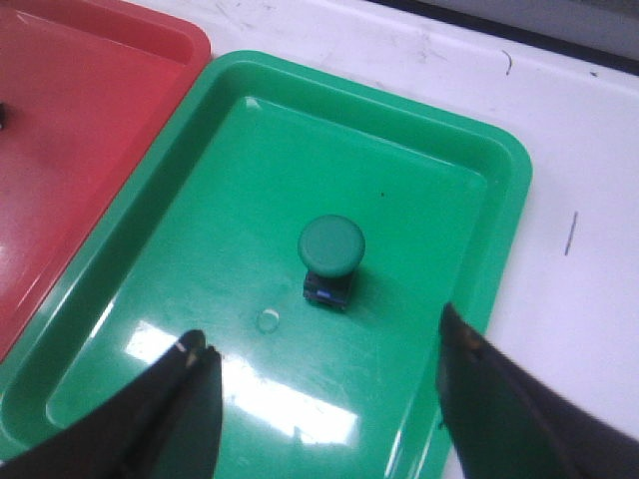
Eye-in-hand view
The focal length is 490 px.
<question>i need the depth for the green tray seen at (276,144)
Report lengths in centimeters. Round it.</question>
<answer>39</answer>
<question>i need the depth for the green button
Report lengths in centimeters. Round it.</question>
<answer>27</answer>
<question>i need the depth for the red tray seen at (96,72)
Report lengths in centimeters. Round it.</question>
<answer>42</answer>
<question>The green button less wide than 8 cm? Write 1 for yes and 0 for no.</question>
<answer>1</answer>
<question>From the green tray seen at (276,144), how far is the red tray seen at (96,72) (centimeters)? Round it.</question>
<answer>17</answer>
